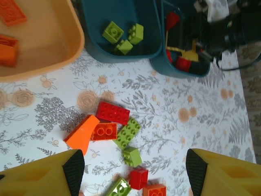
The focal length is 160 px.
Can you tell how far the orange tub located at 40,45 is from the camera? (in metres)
0.276
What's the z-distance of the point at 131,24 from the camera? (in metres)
0.380
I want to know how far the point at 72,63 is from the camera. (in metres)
0.303
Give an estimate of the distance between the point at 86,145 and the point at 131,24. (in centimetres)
29.1
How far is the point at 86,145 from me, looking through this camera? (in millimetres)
266
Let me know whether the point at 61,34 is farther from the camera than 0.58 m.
Nope.
